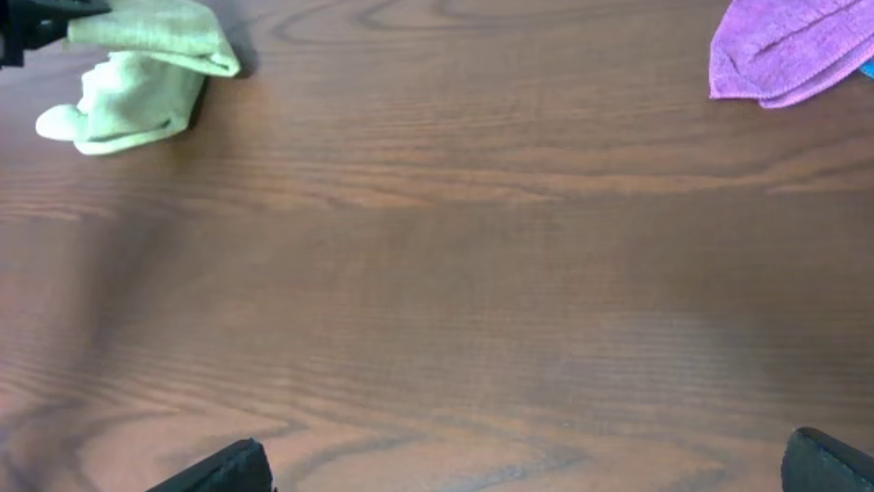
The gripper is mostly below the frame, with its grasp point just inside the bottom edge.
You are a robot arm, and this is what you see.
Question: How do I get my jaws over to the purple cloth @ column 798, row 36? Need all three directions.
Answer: Right: 19.1 cm, up: 7.5 cm and forward: 32.5 cm

